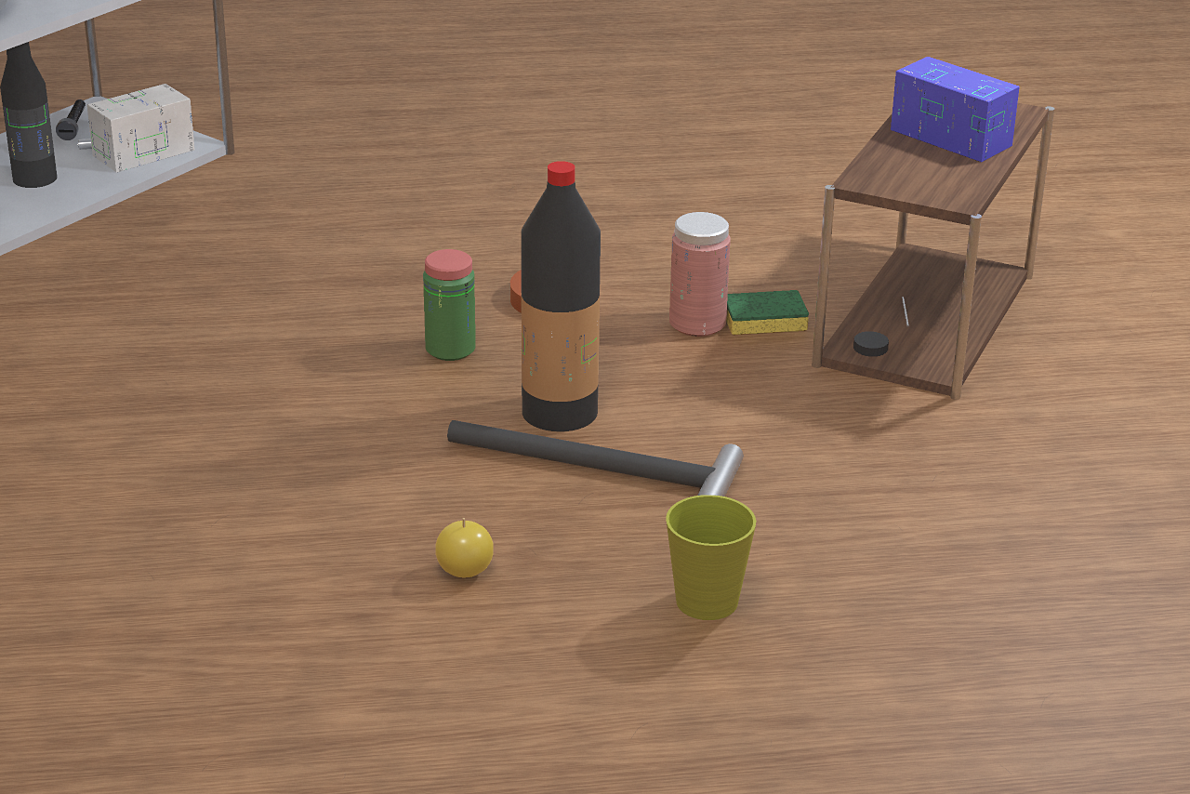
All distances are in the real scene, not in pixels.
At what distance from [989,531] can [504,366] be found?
62.8 centimetres

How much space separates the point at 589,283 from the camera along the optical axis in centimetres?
240.1

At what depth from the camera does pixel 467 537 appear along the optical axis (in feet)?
7.242

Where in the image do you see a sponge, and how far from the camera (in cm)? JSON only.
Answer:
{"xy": [766, 312], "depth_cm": 267.8}

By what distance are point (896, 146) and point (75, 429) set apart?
1.016 meters

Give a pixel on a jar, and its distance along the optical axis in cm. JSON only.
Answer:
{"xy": [699, 273], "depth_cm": 262.6}

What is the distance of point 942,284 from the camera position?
277.7cm

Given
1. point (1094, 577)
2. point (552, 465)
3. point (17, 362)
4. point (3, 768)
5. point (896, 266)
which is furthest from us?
point (896, 266)

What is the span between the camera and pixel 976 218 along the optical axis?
2.434m

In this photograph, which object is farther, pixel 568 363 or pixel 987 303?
pixel 987 303

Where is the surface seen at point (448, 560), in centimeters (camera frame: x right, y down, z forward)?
(-14.9, 16.6, 220.8)

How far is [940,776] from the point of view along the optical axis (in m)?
1.981

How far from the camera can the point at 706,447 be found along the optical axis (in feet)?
8.064

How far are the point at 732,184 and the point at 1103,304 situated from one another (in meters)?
0.567

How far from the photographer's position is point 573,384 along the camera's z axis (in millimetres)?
2453

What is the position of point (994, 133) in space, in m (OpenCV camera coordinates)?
(0.470, -0.310, 2.559)

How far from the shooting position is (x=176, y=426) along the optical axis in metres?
2.482

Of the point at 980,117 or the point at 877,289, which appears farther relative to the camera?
the point at 877,289

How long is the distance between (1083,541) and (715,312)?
572 millimetres
